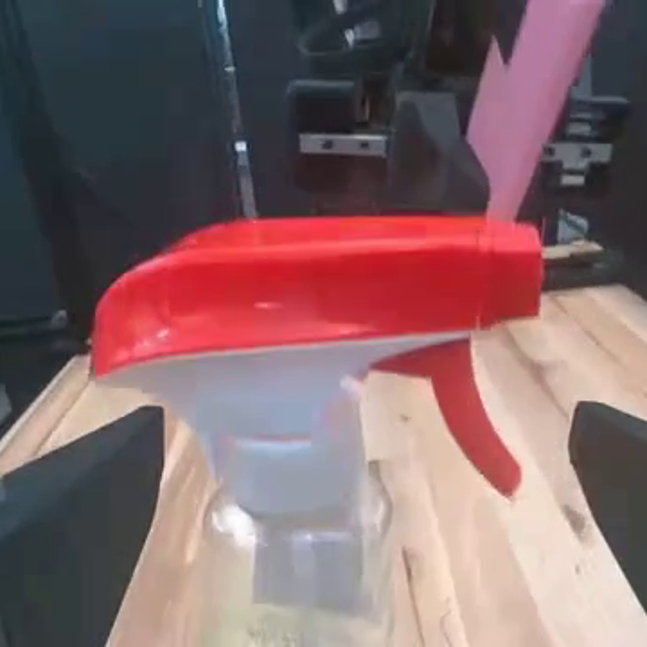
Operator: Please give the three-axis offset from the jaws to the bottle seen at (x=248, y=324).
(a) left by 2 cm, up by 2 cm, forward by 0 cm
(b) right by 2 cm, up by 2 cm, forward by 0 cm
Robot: (a)
